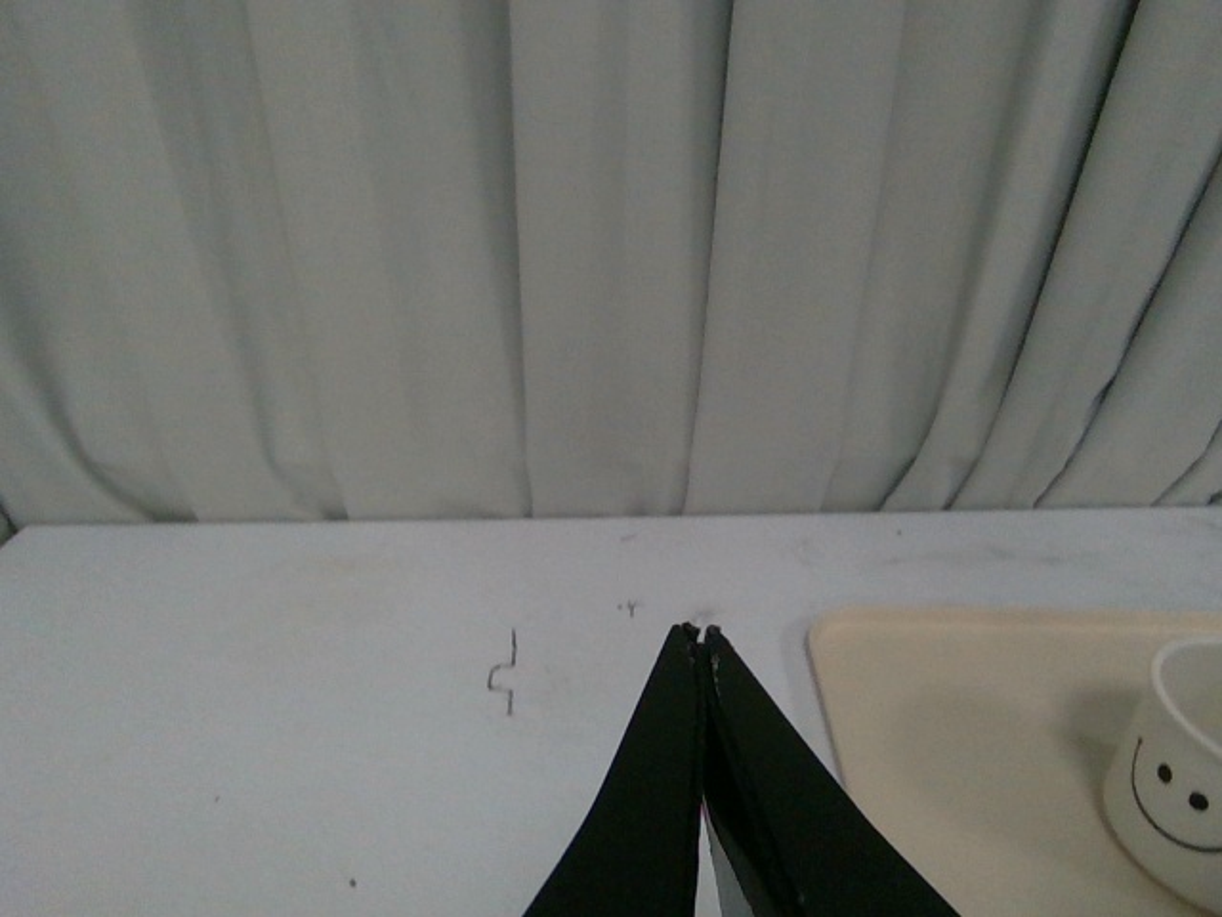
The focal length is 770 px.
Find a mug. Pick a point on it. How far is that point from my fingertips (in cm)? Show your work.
Where the fingertips would meet: at (677, 630), depth ≈ 10.2 cm
Mug: at (1165, 774), depth ≈ 32.6 cm
Ahead = object depth - fingertip depth = 32.6 - 10.2 = 22.4 cm
Right of the fingertips ≈ 23.1 cm
Down from the fingertips ≈ 11.0 cm
Distance = √(ahead² + right² + down²) = √(22.4² + 23.1² + 11.0²) = 34.0 cm
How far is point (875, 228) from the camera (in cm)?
47.5
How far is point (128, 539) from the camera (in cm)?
58.8
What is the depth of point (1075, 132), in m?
0.447
